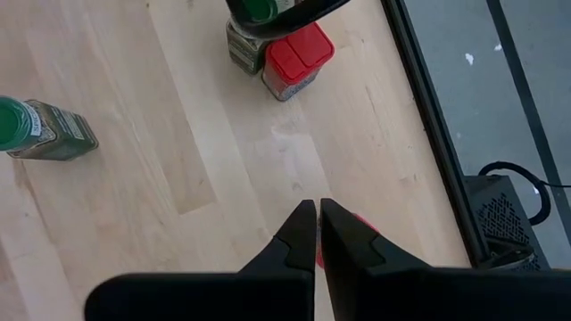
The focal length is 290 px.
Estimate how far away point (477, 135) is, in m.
1.383
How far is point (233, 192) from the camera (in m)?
0.359
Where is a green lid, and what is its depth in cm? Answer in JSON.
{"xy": [14, 115], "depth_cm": 23.0}
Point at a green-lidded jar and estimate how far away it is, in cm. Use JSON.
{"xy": [46, 133], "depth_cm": 25.0}
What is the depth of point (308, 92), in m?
0.378
